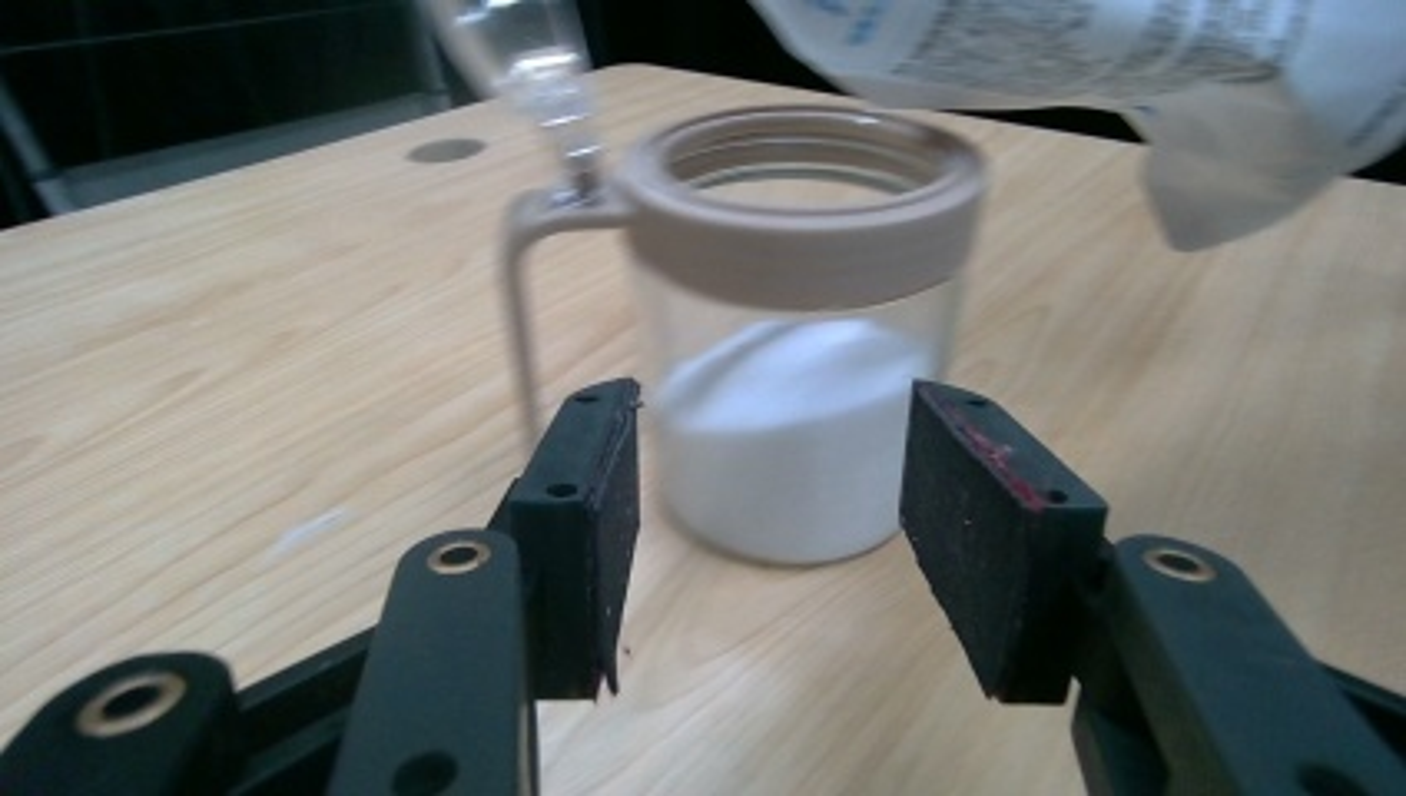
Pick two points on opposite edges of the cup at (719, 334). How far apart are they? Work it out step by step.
Real span ≈ 11.0 cm
Edges: (681, 524), (766, 108)
Apparent span = √((766 - 681)² + (524 - 108)²) = 425 px
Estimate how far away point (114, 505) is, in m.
0.211
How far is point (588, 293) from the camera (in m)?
0.305
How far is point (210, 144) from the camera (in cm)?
139.4
